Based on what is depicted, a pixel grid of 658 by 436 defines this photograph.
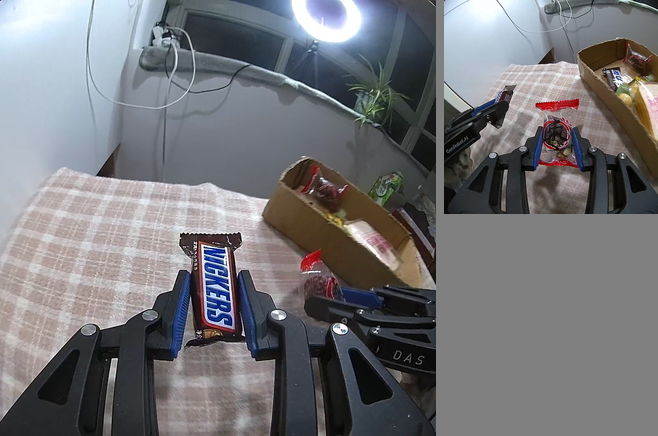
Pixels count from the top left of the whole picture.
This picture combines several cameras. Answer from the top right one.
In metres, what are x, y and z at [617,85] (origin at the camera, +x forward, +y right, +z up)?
(0.139, 0.110, 0.036)

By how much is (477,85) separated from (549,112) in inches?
13.29

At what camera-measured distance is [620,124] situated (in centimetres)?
13.5

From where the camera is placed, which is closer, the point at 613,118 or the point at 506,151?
the point at 613,118

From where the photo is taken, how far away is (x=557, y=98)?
0.206m

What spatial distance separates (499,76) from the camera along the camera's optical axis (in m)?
0.359

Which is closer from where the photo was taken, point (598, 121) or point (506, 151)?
point (598, 121)

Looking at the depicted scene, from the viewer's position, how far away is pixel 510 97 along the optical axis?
159mm

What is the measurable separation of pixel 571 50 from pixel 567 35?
11.3 centimetres

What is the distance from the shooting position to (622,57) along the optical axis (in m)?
0.199

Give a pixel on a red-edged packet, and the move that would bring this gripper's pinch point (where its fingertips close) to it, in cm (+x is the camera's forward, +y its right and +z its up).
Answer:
[636,59], offset (1.0, 17.4, 13.4)

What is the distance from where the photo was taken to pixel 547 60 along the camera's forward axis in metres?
0.719

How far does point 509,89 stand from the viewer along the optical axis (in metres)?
0.157

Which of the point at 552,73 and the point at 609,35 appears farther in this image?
the point at 609,35

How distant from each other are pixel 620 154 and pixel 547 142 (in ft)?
0.240

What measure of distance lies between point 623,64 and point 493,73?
444 mm

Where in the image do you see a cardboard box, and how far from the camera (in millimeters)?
(598, 82), 126 millimeters

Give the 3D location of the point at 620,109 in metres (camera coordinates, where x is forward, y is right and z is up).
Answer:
(0.107, 0.087, -0.003)

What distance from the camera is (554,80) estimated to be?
0.236 meters
